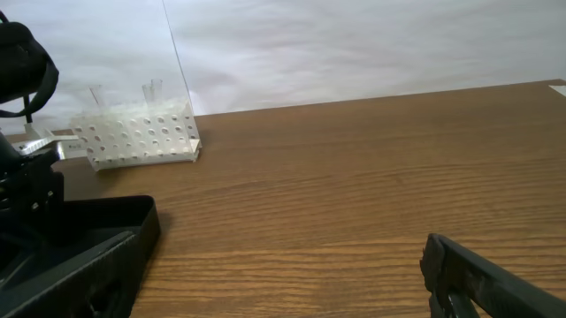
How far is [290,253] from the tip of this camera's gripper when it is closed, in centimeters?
21.4

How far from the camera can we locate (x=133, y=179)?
456 millimetres

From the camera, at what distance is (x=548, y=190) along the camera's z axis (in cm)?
33.6

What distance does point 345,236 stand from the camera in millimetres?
314

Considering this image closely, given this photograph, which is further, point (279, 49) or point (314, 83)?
point (314, 83)

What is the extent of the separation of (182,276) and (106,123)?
288 millimetres

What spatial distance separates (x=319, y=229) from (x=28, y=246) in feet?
1.100

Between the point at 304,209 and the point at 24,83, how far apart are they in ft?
1.069

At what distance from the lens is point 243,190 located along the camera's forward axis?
0.401 meters

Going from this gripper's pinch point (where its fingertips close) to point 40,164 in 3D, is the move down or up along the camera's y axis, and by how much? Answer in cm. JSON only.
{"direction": "up", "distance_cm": 2.7}

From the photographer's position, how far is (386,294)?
0.832ft

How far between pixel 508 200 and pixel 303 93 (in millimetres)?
400

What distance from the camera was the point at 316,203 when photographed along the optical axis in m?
0.362

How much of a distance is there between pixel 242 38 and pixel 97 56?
0.962 feet

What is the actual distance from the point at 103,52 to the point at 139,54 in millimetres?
70

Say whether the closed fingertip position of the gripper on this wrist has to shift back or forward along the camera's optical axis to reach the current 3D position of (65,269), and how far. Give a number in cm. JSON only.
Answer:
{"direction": "back", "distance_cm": 3.1}

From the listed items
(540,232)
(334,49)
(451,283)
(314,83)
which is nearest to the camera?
(451,283)

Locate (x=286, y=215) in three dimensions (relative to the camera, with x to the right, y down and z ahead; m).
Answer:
(0.005, 0.065, 0.351)

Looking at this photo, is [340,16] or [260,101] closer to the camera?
[340,16]

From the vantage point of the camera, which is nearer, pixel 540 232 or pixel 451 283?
pixel 451 283

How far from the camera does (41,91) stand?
0.990 feet

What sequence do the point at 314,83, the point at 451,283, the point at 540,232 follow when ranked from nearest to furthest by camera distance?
the point at 451,283
the point at 540,232
the point at 314,83

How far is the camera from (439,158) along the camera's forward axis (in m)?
0.412

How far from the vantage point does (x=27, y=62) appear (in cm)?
29.1

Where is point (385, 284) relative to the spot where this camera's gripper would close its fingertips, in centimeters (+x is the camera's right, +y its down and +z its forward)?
(9.3, 8.1, 16.2)

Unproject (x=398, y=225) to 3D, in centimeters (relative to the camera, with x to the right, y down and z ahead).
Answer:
(12.8, 7.1, 31.8)

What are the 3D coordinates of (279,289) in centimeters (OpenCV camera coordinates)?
(-0.2, 11.9, 27.0)
